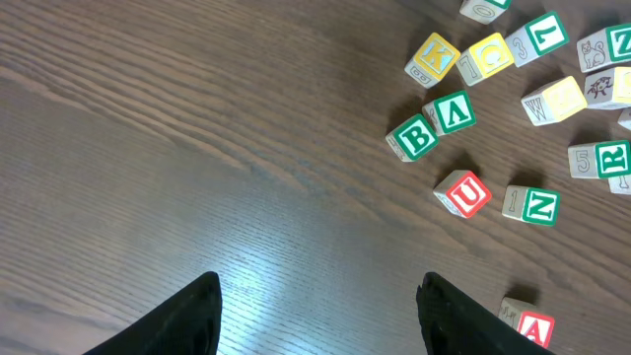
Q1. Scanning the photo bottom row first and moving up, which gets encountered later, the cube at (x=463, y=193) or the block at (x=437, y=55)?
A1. the block

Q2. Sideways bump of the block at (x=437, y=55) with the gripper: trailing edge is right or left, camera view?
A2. left

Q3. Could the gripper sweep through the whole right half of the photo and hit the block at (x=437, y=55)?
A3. yes

